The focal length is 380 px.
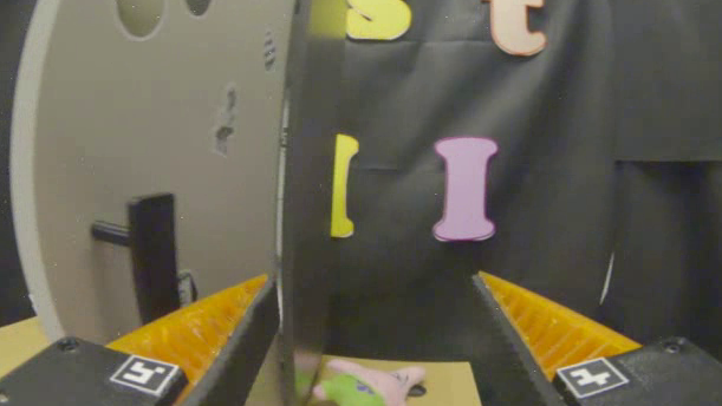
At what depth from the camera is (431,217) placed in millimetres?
970

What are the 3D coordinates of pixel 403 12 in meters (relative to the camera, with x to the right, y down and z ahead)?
(0.112, -0.570, 0.878)

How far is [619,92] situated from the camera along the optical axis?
31.34 inches

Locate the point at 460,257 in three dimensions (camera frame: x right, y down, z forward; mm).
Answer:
(258, 174, 980)

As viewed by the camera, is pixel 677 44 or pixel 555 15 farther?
pixel 555 15

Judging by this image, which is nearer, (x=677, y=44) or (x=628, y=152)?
(x=677, y=44)

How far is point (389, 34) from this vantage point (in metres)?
0.894

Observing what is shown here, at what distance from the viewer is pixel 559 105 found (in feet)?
2.870

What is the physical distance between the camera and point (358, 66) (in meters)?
0.913

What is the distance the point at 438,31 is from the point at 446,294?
2.664 ft

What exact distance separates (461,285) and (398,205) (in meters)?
0.307

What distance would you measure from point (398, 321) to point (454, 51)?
85.7 cm

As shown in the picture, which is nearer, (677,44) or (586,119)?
(677,44)

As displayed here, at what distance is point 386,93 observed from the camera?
926 millimetres

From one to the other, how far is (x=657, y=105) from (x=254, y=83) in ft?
2.772

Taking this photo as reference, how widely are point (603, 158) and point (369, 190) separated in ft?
2.080

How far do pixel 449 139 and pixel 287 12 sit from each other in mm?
620

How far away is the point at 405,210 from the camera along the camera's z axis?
0.974 meters

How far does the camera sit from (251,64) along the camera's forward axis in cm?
35.2

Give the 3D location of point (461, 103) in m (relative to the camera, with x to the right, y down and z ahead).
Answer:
(0.256, -0.284, 0.909)

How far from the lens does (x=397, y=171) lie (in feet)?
3.146
